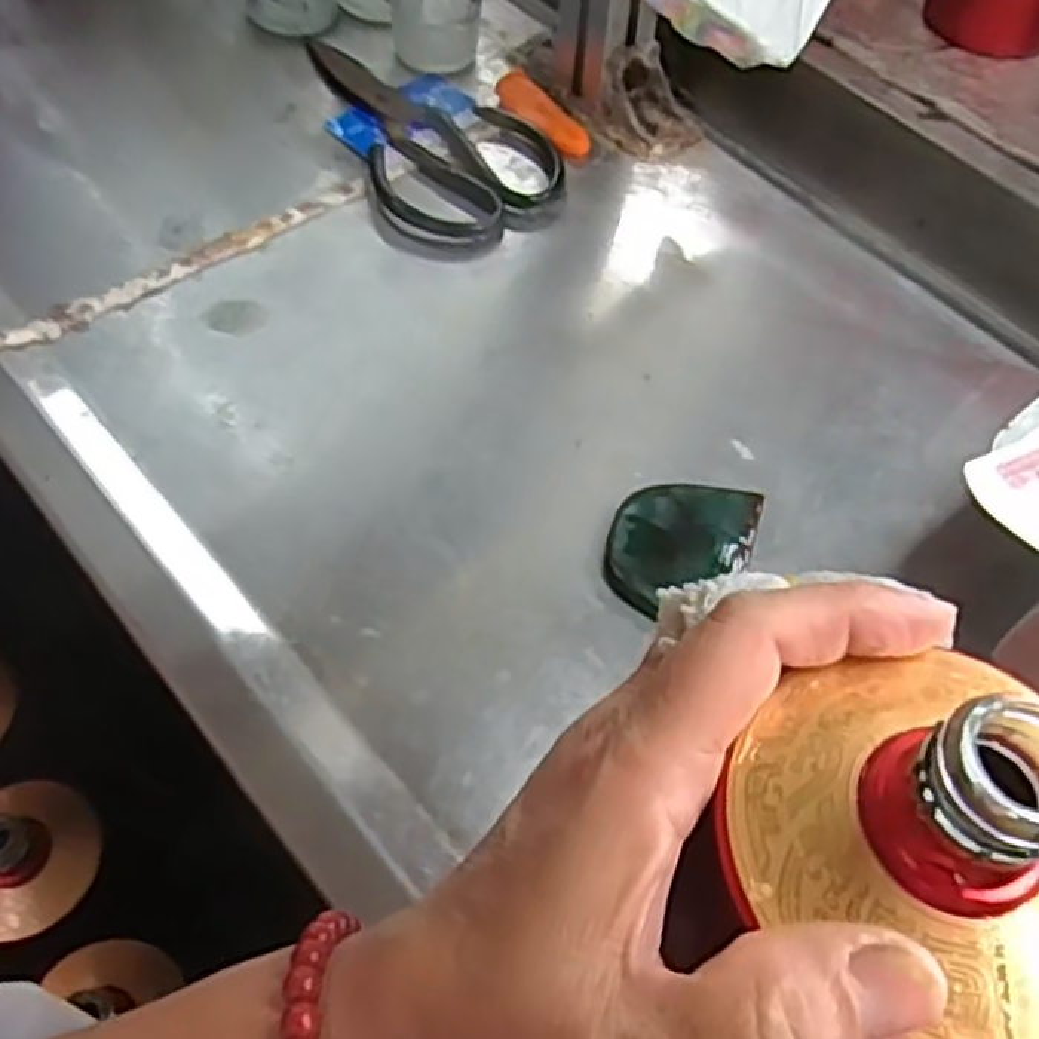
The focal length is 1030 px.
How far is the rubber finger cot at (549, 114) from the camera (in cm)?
60.8
